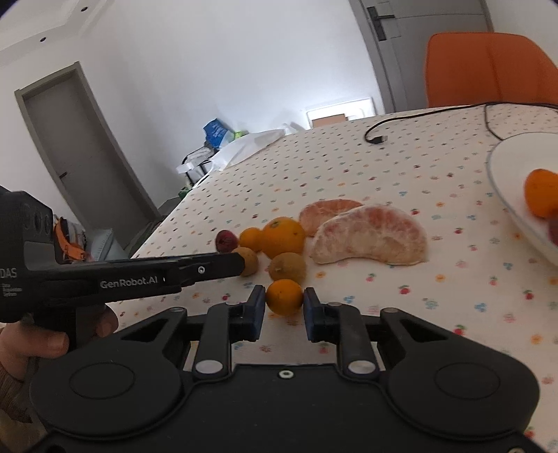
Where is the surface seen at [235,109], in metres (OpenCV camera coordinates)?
(-0.393, -0.932, 1.830)

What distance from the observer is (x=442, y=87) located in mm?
481

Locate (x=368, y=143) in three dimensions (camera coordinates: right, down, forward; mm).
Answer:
(126, -133, 367)

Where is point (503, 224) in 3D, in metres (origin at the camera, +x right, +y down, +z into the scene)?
(0.175, -0.005, 0.155)

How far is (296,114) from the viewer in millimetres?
1723

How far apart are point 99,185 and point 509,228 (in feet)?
9.410

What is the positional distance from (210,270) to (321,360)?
0.314 feet

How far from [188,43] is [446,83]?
6.186 feet

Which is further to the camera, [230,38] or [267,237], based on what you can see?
[230,38]

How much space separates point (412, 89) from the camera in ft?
4.345

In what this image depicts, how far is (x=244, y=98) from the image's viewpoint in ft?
5.725

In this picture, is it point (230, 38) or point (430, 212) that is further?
point (230, 38)

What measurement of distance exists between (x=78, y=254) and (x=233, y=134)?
141.0cm

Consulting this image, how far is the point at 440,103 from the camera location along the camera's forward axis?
1.615 feet

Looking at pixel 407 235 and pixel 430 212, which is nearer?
pixel 407 235

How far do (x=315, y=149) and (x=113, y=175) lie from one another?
2.623 meters

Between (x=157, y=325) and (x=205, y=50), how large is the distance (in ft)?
6.850

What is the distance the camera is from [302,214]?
0.803 ft

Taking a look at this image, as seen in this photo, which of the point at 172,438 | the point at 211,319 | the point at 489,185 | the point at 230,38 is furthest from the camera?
the point at 230,38

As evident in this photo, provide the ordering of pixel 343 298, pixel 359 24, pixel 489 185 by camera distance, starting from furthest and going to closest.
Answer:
pixel 359 24
pixel 489 185
pixel 343 298

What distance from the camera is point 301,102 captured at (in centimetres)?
165.4

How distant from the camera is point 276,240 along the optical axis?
20.8 cm

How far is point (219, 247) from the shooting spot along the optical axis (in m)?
0.256
